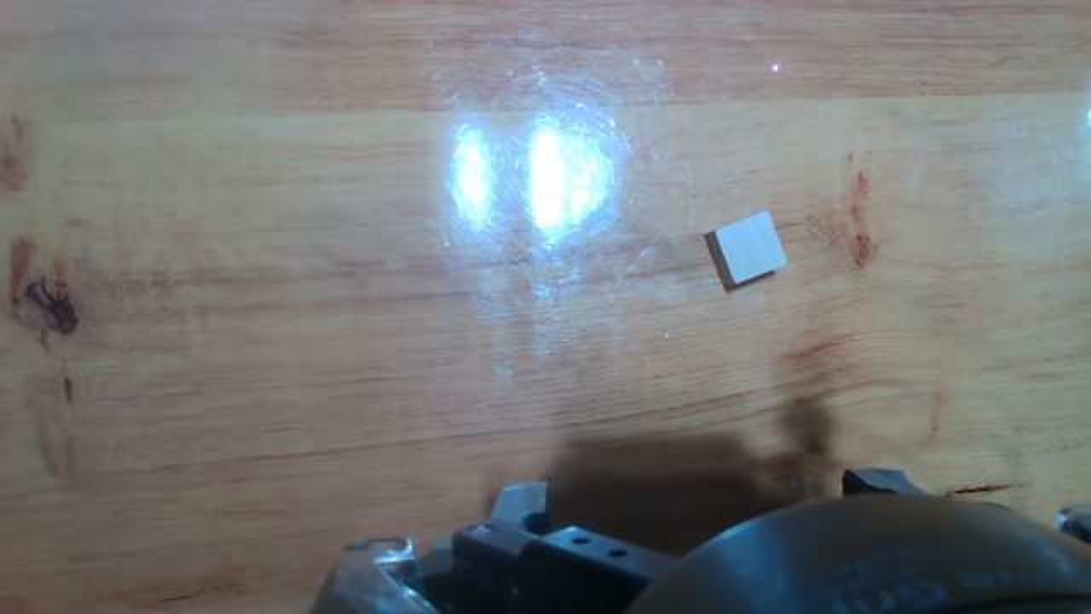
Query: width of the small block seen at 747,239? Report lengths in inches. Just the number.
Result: 1.1
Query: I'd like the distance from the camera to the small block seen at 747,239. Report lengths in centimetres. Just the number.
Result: 39.9
